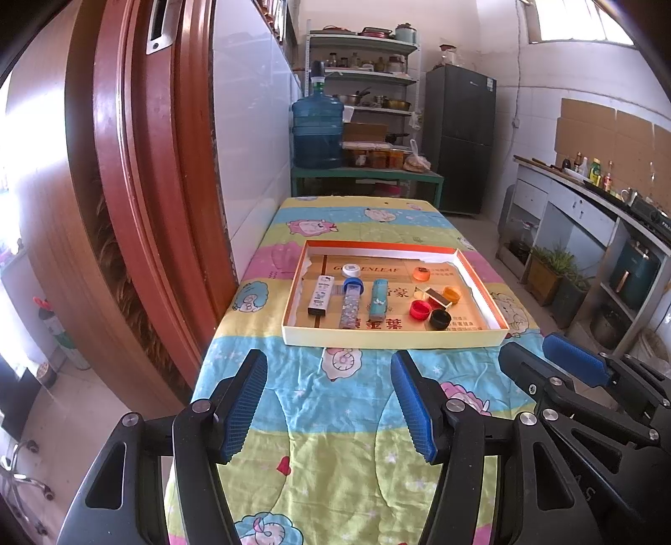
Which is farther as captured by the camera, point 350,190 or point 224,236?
point 350,190

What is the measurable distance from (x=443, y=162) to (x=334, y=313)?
223.1 cm

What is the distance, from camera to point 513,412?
219 mm

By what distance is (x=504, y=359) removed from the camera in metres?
0.120

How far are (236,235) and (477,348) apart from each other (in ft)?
1.339

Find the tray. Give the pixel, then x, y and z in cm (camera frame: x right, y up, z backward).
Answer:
(394, 336), at (7.5, -5.8, -29.4)

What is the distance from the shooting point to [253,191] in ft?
1.644

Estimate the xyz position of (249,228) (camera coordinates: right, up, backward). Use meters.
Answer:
(-0.160, 0.117, -0.485)

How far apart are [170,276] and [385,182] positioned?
2024mm

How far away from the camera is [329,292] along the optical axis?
37.6 centimetres

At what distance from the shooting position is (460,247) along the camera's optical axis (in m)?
0.551

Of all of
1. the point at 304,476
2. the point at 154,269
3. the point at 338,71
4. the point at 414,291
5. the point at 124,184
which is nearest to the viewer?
the point at 304,476

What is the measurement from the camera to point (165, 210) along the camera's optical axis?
0.822 feet

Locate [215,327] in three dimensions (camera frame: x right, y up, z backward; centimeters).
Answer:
(-17.3, -6.0, -35.8)

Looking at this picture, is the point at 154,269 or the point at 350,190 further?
the point at 350,190

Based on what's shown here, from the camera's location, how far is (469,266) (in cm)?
41.8

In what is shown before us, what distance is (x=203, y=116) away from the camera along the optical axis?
9.42 inches

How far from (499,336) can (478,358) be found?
0.145ft
